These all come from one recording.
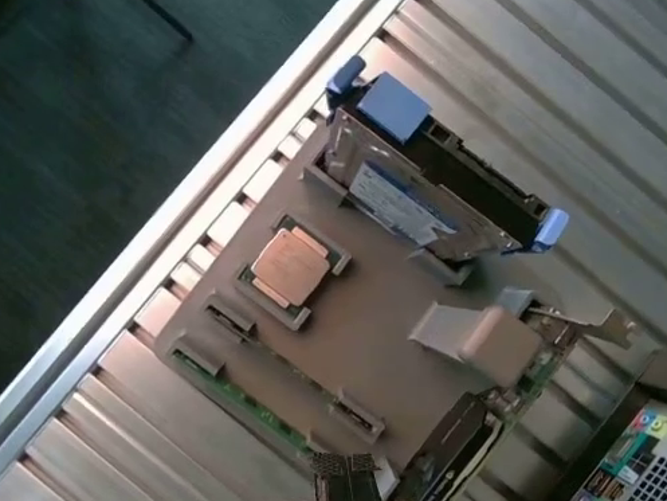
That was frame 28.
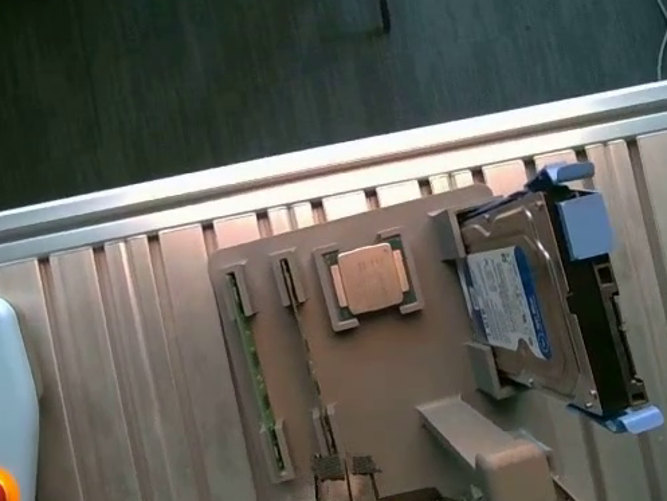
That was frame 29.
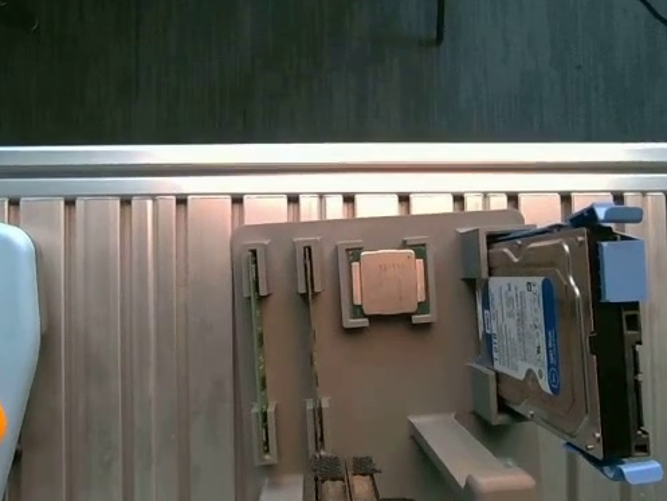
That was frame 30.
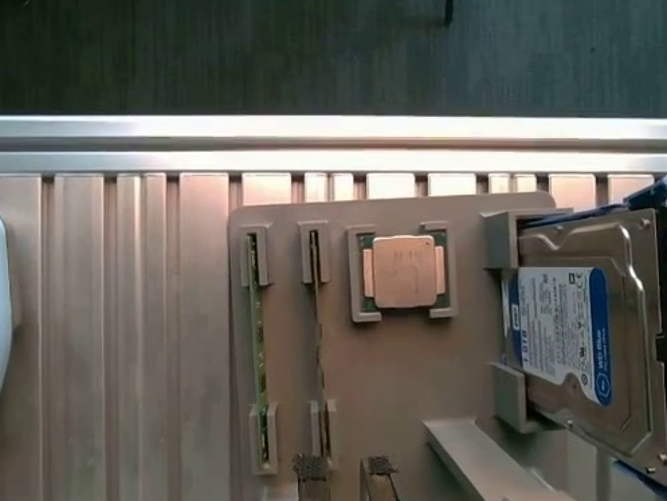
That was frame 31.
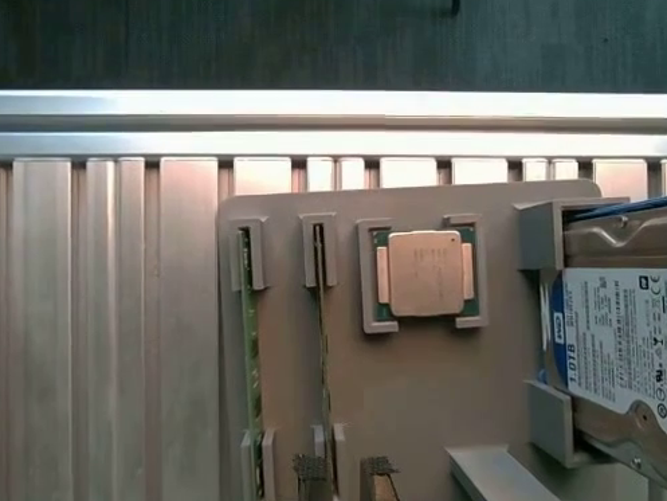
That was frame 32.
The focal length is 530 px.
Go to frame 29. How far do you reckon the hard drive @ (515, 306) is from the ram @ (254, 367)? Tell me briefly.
Best guess: 0.169 m.
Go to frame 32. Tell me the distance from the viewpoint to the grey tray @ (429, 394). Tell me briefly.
I'd say 0.282 m.
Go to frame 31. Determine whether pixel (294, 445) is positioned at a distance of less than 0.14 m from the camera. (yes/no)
no
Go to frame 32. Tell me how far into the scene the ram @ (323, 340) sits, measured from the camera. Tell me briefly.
Roughly 0.270 m from the viewpoint.
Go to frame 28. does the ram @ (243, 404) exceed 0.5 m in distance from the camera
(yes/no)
no
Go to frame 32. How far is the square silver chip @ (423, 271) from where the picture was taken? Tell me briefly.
Depth: 0.269 m.
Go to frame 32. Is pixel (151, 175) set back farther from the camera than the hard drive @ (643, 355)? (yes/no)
yes
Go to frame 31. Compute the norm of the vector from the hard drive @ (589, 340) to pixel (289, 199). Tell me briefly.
0.192 m
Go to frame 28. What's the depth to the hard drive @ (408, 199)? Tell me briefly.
The camera is 0.274 m from the hard drive @ (408, 199).
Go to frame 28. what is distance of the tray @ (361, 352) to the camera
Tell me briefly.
The depth is 0.370 m.
